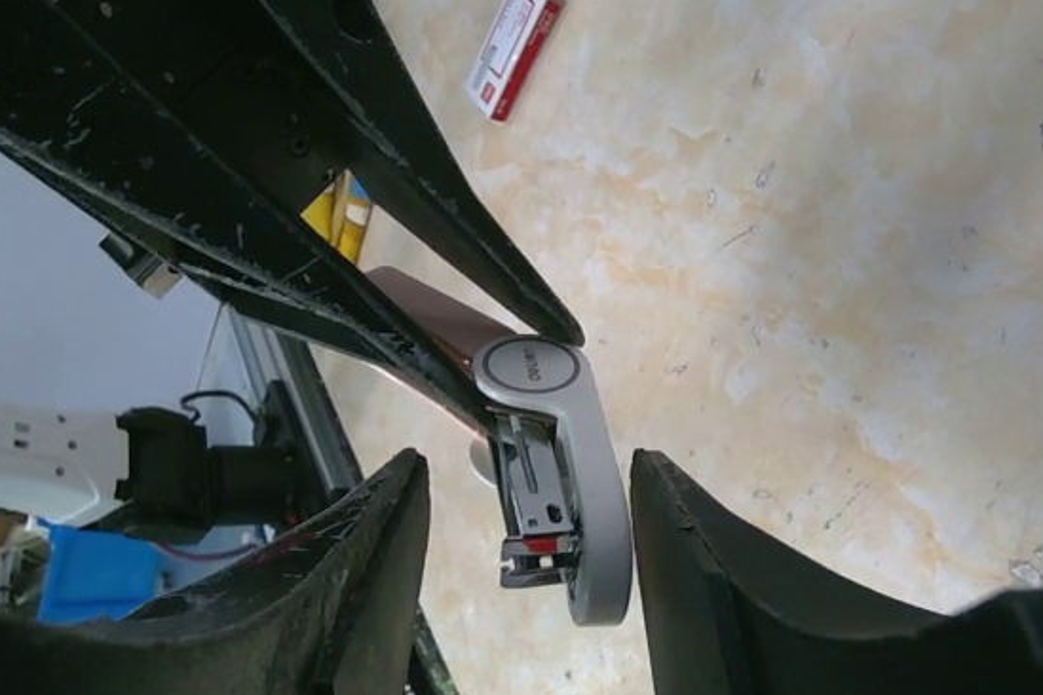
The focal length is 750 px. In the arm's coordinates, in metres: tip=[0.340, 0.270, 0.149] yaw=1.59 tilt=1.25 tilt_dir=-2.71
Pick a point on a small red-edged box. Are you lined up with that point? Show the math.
Small red-edged box: pixel (529, 14)
Going straight down, the gripper lands at: (534, 464)
Gap right in the image: about -0.150 m
Gap up in the image: about 0.237 m
Image right, in the arm's axes = (cos(yaw), sin(yaw)) = (cos(1.59), sin(1.59)) = (-0.019, 1.000)
Image up, in the arm's axes = (-sin(yaw), cos(yaw)) = (-1.000, -0.019)
Move = gap right * image right + gap up * image up = -0.150 * (-0.019, 1.000) + 0.237 * (-1.000, -0.019) = (-0.234, -0.155) m
Target = tip + move = (0.340, 0.270) + (-0.234, -0.155) = (0.106, 0.115) m
Length of the move = sqrt((-0.234)^2 + (-0.155)^2) = 0.281 m
Lined up (within 0.02 m)? 0.281 >= 0.02, so no
